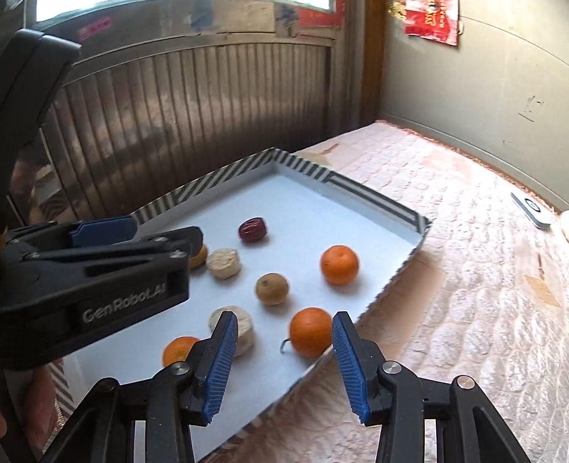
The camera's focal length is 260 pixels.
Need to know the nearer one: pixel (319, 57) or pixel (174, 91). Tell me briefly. Should be pixel (174, 91).
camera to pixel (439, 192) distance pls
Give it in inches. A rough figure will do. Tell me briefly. Around 13 inches.
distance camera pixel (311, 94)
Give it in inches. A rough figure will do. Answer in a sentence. I'd say 22 inches.
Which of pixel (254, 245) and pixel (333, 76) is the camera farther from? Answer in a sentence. Pixel (333, 76) is further away.
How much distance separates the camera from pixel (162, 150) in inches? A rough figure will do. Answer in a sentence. The camera is 14 inches from pixel (162, 150).
